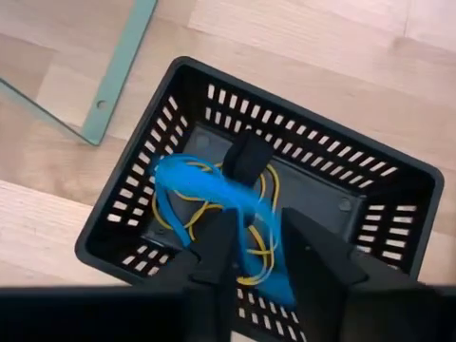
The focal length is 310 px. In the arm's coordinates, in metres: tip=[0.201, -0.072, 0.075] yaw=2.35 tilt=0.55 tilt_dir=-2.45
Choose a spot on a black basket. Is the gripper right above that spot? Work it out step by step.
Black basket: at (365, 189)
Going straight down, the gripper lands at: (245, 224)
Gap right in the image ~ 0.079 m
Gap up in the image ~ 0.023 m
Image right, in the arm's axes = (cos(yaw), sin(yaw)) = (cos(2.35), sin(2.35)) = (-0.703, 0.711)
Image up, in the arm's axes = (-sin(yaw), cos(yaw)) = (-0.711, -0.703)
Move = gap right * image right + gap up * image up = 0.079 * (-0.703, 0.711) + 0.023 * (-0.711, -0.703) = (-0.072, 0.040) m
Target = tip + move = (0.201, -0.072) + (-0.072, 0.040) = (0.129, -0.032) m
Distance to move = sqrt((-0.072)**2 + 0.040**2) = 0.082 m
Lined up (within 0.02 m)? 0.082 >= 0.02, so no
